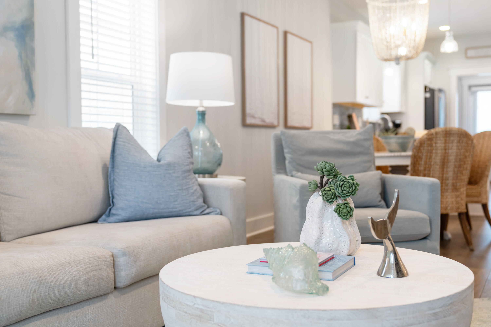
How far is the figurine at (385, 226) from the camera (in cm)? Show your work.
Edge pixels: (395, 190), (405, 277)
Physical size ≈ 28.5 cm
Size in the image = √((405 − 395)² + (277 − 190)²) = 88 px
Focal length ≈ 540 px
Depth = focal length × physical size / size in the image = 540 × 28.5 / 88 = 174.9 cm
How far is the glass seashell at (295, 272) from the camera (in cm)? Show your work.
Edge pixels: (263, 249), (328, 290)
Physical size ≈ 23.4 cm
Size in the image = √((328 − 263)² + (290 − 249)²) = 77 px
Depth = focal length × physical size / size in the image = 540 × 23.4 / 77 = 164.1 cm
